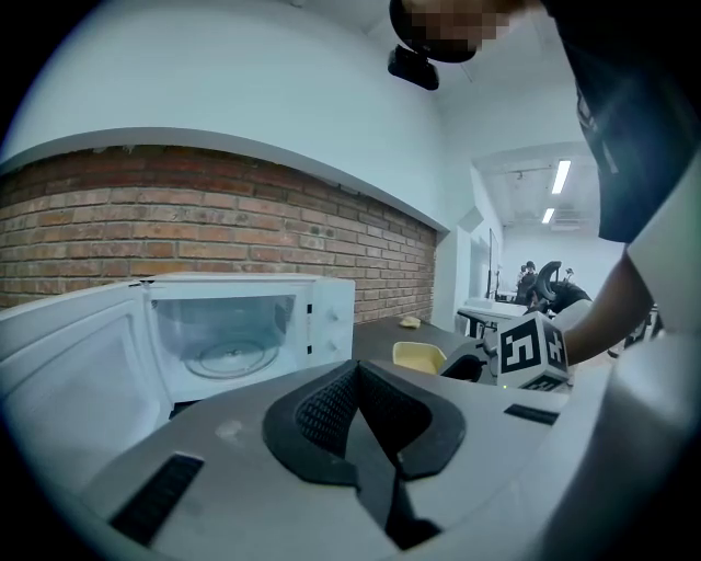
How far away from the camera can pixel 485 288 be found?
6.945 feet

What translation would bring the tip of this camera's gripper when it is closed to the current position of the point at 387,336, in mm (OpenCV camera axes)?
(139, 188, 554)

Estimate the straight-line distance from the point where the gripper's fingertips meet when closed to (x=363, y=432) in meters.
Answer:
0.24

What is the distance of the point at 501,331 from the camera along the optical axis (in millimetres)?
153

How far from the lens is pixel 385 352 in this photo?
533 millimetres

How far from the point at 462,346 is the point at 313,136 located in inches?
28.66

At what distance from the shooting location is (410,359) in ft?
1.18

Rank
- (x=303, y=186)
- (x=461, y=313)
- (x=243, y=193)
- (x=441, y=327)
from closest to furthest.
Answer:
(x=243, y=193) < (x=303, y=186) < (x=461, y=313) < (x=441, y=327)

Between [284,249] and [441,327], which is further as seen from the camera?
[441,327]

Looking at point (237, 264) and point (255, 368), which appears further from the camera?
point (237, 264)

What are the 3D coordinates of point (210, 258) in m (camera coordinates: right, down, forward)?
(-0.452, -0.069, 0.433)

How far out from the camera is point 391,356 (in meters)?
0.50

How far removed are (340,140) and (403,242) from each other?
2.281 ft

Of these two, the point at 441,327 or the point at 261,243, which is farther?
the point at 441,327

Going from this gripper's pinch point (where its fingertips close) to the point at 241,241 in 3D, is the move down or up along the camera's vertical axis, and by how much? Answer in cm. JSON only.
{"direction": "up", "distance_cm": 18.1}

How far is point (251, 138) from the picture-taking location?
0.35 meters

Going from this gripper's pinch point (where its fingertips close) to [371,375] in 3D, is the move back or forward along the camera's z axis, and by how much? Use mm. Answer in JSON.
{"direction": "back", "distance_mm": 19}

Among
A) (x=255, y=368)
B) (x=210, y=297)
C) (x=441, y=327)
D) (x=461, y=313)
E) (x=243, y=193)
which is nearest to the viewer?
(x=210, y=297)

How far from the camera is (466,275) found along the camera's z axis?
1.34 meters

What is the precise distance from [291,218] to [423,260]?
995 millimetres

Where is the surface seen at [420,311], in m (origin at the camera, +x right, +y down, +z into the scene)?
(0.534, 0.254, 1.234)

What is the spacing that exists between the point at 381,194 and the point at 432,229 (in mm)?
756

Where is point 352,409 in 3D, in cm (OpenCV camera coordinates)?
(0.0, 8.3, 9.0)

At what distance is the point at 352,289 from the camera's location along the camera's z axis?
39.8cm

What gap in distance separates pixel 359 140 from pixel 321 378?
2.716 feet

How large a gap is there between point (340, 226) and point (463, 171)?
1.24m

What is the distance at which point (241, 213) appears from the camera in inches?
18.81
